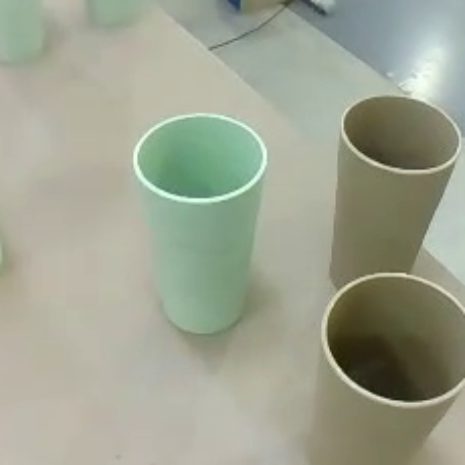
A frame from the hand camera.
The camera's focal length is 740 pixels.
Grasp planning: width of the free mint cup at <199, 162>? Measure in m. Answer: Approx. 0.071 metres.
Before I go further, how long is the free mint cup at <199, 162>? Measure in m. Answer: Approx. 0.163 metres.
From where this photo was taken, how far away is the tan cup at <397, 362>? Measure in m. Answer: Approx. 0.460 metres.
